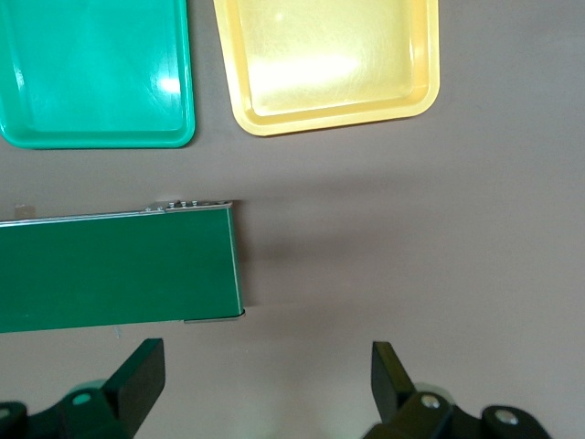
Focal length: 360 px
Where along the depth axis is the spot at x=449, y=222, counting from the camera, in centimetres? roughly 52.2 cm
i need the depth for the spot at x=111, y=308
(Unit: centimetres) roughly 47.0 cm
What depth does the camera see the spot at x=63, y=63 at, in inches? roughly 17.9 in
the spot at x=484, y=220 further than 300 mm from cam yes
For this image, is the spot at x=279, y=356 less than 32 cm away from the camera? no
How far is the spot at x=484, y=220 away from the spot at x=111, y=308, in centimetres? roughly 54.2 cm
